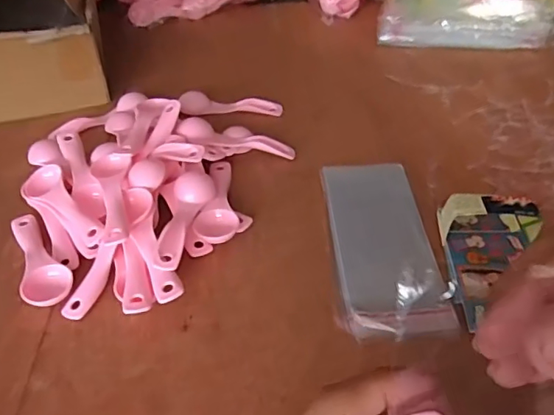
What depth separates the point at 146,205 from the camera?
432 mm

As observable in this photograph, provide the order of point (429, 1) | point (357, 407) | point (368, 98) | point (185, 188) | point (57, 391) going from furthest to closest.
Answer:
point (429, 1), point (368, 98), point (185, 188), point (57, 391), point (357, 407)

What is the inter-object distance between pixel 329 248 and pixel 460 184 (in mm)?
148

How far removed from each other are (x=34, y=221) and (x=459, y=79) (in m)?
0.485

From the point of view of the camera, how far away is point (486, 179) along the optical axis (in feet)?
1.616

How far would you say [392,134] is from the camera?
54.8 centimetres

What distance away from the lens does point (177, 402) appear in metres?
0.338

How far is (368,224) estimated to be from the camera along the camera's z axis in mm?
449

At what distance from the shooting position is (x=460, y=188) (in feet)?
1.596

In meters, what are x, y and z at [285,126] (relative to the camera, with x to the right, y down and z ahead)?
(0.009, -0.085, 0.567)

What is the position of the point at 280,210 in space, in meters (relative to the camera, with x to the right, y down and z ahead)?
(0.003, 0.002, 0.467)

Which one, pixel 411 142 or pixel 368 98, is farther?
pixel 368 98

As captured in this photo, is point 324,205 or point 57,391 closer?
point 57,391

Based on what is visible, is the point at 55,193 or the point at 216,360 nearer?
the point at 216,360

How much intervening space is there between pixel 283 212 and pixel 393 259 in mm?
104

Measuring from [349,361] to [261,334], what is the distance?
6.4 centimetres

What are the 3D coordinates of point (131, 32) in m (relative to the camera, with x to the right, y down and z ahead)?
(-0.209, -0.251, 0.768)

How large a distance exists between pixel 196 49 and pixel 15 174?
0.304 metres

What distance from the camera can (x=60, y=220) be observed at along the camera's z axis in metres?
0.448

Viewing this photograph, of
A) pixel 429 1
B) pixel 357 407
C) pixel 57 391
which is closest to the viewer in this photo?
pixel 357 407

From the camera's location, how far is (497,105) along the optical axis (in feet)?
1.925

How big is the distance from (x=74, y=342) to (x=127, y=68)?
16.79 inches

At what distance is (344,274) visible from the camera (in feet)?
1.344
